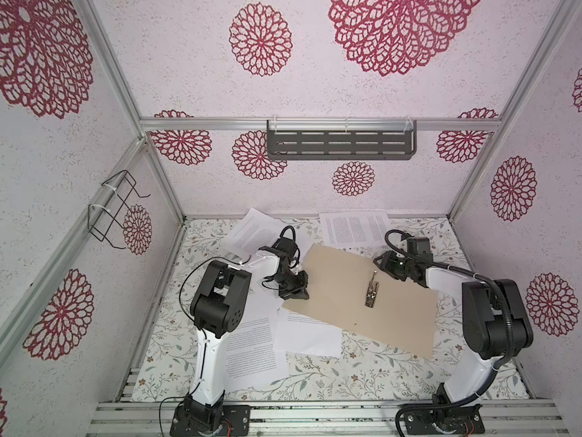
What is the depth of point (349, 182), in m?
1.163
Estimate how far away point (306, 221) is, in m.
1.233
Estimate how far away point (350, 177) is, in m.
1.145
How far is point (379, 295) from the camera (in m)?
0.998
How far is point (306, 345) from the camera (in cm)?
88.2
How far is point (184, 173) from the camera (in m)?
1.105
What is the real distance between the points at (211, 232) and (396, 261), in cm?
74.0
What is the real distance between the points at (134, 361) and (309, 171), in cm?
87.5
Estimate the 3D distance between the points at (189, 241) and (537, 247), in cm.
118.6
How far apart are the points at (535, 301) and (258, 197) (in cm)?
101.4
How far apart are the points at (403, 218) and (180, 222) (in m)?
0.972
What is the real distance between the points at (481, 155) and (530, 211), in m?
0.280
